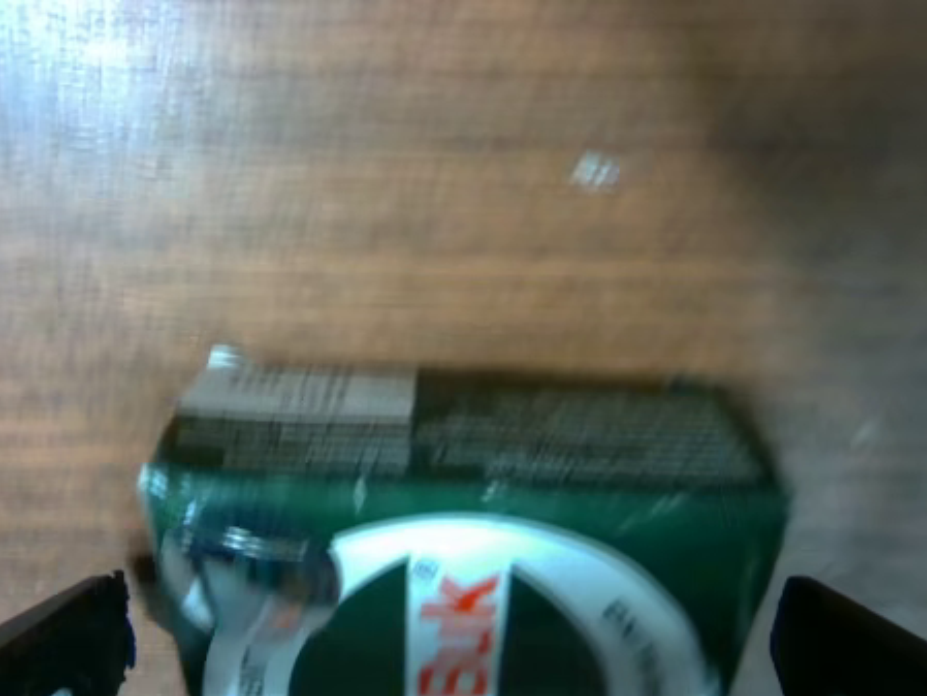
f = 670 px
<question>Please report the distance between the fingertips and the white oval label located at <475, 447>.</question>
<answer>38 millimeters</answer>
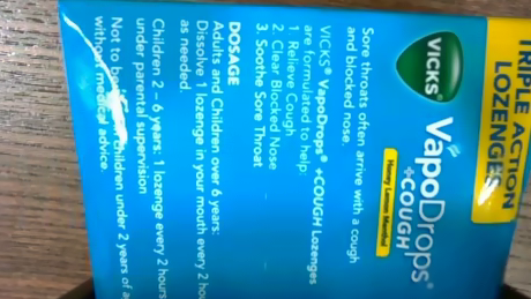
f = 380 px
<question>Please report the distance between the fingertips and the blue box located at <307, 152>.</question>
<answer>47 millimeters</answer>
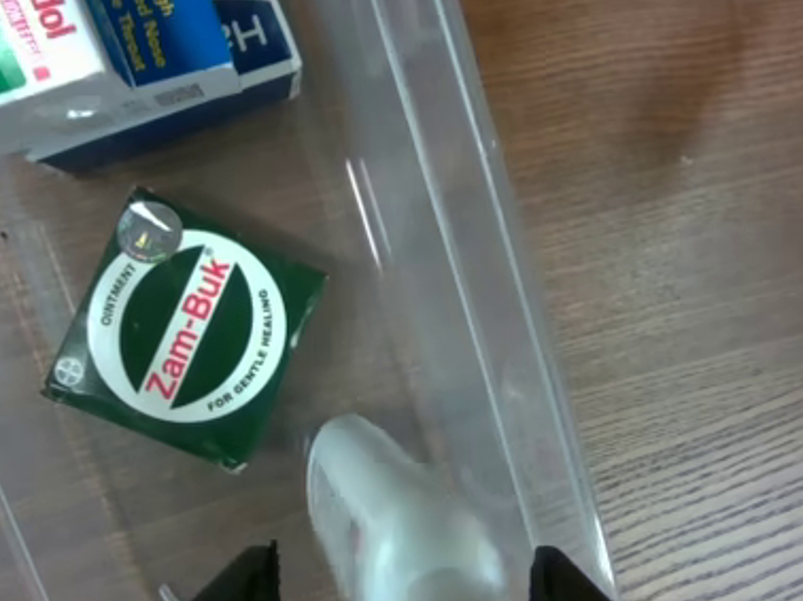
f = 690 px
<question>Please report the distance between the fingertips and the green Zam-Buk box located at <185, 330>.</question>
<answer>128 millimeters</answer>
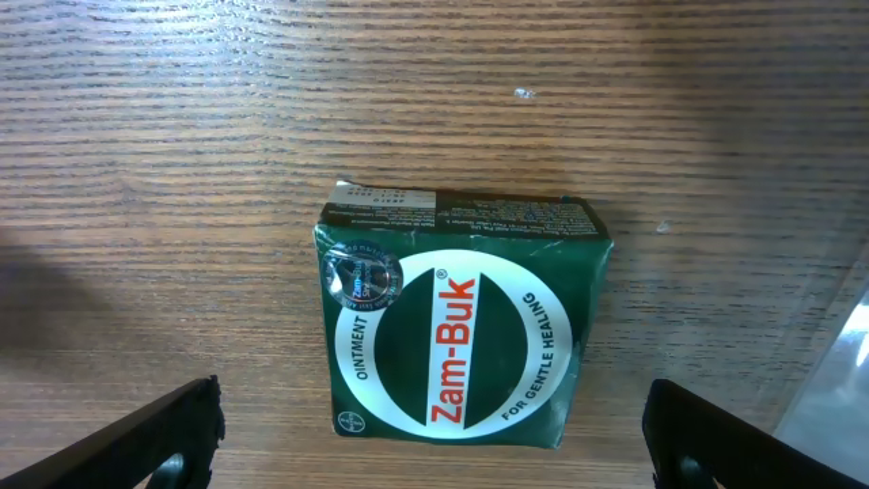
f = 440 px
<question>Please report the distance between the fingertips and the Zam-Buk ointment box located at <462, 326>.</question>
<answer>17 millimeters</answer>
